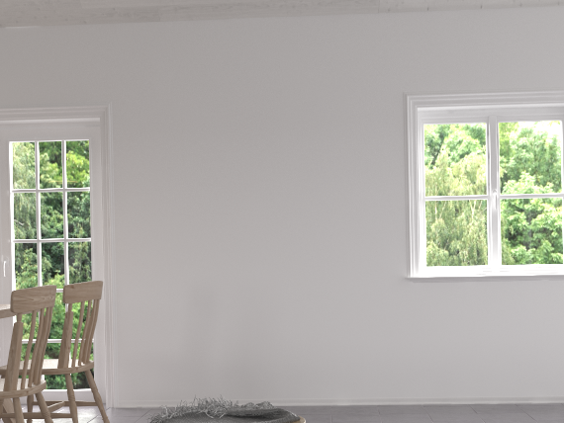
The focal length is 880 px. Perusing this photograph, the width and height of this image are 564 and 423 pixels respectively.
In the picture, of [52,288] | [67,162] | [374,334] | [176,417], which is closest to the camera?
[176,417]

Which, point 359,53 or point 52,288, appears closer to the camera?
point 52,288

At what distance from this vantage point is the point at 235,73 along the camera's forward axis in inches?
237

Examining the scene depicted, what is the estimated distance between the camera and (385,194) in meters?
5.93

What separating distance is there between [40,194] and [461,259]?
9.89 feet

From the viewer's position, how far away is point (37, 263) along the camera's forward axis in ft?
20.5

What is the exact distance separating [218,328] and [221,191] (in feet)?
3.08

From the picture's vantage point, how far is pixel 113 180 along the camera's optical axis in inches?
238

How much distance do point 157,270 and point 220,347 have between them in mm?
678

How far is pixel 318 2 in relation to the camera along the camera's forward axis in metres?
5.93

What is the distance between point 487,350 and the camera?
19.1ft

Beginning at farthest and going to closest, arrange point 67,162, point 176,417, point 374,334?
1. point 67,162
2. point 374,334
3. point 176,417

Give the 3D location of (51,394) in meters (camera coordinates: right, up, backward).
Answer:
(-1.64, -1.31, -6.18)

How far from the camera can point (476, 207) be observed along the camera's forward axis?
610 centimetres

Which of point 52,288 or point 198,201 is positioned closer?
point 52,288

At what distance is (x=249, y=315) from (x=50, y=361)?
1.54 metres

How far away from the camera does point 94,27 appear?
6.10 m

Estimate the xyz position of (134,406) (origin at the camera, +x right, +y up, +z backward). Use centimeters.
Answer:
(-101, -134, -594)

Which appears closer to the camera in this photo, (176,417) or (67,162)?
(176,417)

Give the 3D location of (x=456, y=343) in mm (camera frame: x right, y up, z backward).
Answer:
(1171, -886, -5845)

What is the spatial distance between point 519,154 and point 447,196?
572mm

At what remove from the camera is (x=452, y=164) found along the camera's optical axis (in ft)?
20.1

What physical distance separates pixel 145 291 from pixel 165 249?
0.32m
